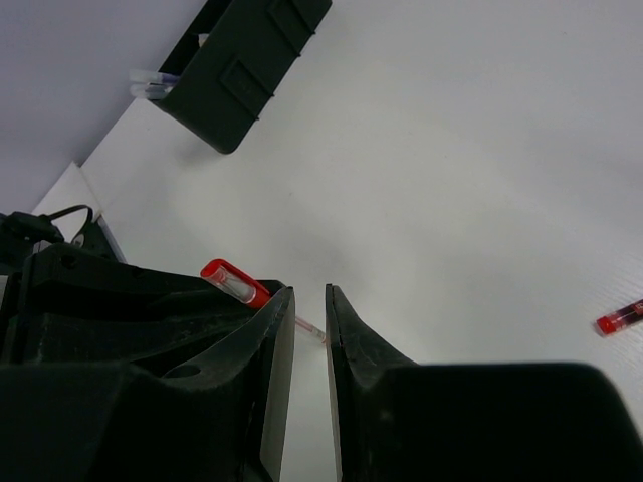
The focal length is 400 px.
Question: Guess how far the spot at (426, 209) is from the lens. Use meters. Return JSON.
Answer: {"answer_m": 0.308}

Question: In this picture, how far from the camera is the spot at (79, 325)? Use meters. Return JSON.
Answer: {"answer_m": 0.174}

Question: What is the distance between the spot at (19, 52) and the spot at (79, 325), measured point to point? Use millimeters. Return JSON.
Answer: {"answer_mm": 583}

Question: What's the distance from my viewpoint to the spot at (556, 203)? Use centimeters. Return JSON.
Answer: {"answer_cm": 26.2}

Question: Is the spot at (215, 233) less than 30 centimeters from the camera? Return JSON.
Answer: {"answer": false}

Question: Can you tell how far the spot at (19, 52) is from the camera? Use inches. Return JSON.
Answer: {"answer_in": 21.8}

